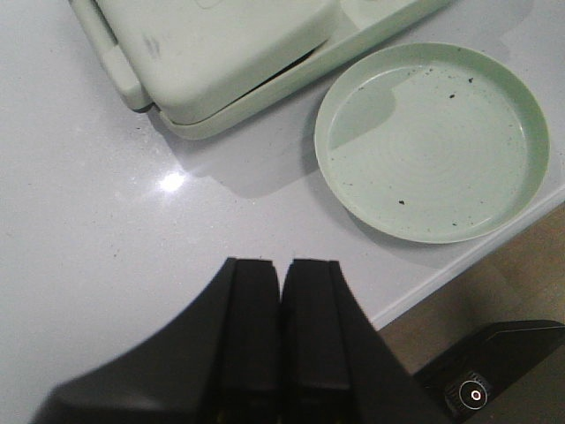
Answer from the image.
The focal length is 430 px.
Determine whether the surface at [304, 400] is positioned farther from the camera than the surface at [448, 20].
no
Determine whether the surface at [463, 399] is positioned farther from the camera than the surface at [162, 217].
yes
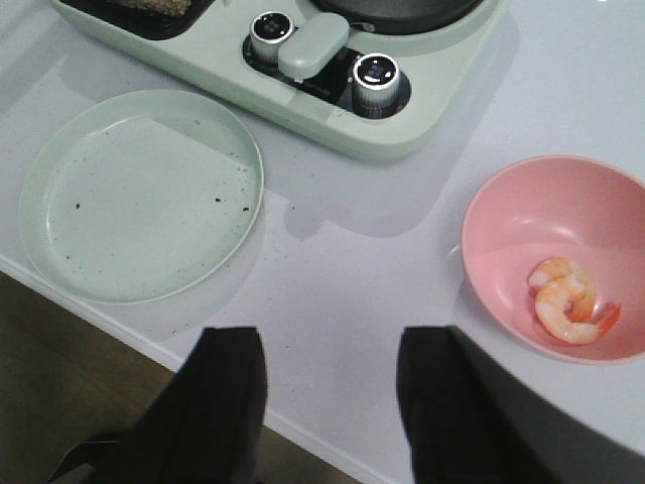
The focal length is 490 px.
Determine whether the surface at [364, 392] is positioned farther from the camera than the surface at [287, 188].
no
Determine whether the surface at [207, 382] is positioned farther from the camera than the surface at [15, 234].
no
